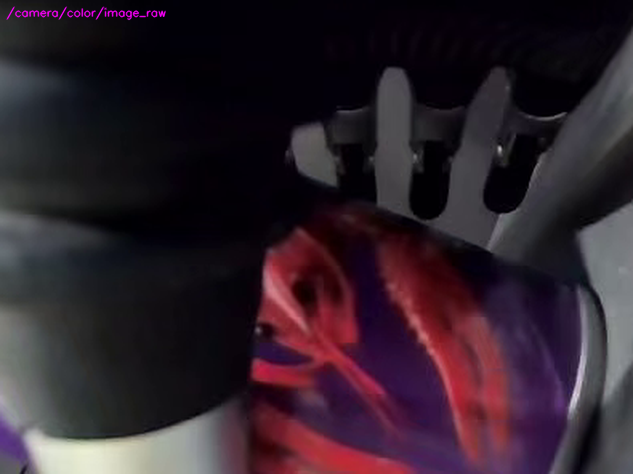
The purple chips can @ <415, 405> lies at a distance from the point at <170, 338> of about 0.041 meters.
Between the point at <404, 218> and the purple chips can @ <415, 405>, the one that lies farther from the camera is the point at <404, 218>.
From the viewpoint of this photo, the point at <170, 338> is 0.056 meters away.
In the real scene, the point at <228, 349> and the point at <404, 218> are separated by 0.049 meters, point to point.
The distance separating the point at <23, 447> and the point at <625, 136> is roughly 0.151 meters.
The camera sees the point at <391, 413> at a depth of 0.075 meters.
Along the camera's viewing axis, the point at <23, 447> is 0.085 meters out.
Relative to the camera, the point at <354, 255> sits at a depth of 0.085 meters.
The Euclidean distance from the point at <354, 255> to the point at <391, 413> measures 0.028 meters.
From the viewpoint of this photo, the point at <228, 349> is 0.061 meters away.
